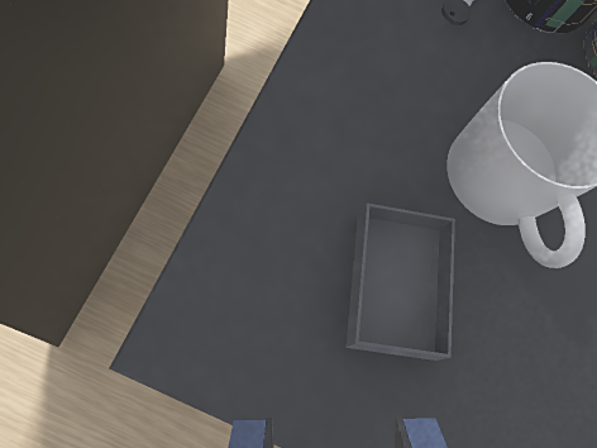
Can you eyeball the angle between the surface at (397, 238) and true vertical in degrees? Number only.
90
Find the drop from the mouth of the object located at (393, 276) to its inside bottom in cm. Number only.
1.8
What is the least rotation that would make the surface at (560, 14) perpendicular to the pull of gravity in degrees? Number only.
90
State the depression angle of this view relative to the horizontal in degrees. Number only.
69
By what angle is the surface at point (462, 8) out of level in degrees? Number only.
1
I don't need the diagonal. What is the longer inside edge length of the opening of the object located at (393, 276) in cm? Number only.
7.9
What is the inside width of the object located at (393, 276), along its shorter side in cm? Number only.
5.1
